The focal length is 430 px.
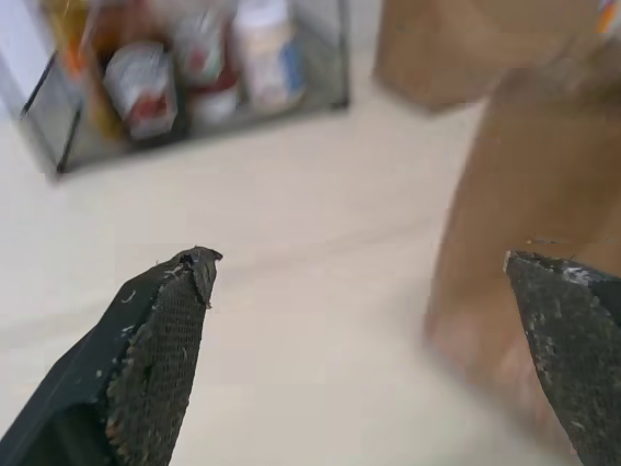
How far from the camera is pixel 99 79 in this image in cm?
39.9

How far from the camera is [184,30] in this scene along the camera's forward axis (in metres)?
0.40

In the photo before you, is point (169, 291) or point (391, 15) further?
point (391, 15)

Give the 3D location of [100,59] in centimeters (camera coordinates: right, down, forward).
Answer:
(-18.8, -15.5, 39.0)

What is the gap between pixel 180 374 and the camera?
0.08 m

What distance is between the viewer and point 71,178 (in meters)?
0.39

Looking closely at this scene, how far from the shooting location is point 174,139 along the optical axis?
42.0 cm

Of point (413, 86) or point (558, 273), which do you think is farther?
point (413, 86)

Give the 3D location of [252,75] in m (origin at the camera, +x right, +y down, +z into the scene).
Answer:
(-0.061, -0.165, 0.455)

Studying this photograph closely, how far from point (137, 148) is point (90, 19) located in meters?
0.12

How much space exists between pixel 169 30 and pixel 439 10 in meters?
0.24

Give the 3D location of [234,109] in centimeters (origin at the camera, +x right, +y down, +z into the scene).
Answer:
(-8.0, -13.2, 46.5)

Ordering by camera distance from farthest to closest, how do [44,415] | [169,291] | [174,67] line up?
[174,67] > [169,291] > [44,415]

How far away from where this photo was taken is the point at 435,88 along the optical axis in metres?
0.41

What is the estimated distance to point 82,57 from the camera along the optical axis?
393 mm

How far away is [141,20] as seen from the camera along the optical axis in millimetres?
372

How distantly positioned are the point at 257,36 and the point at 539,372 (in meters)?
0.42

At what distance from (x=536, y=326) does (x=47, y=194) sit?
39.3 cm

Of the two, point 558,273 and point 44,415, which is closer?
point 44,415

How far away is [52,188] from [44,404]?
1.230 ft

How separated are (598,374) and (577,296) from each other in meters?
0.01

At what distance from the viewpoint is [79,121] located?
463 millimetres

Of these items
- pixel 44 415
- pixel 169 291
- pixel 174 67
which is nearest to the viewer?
pixel 44 415
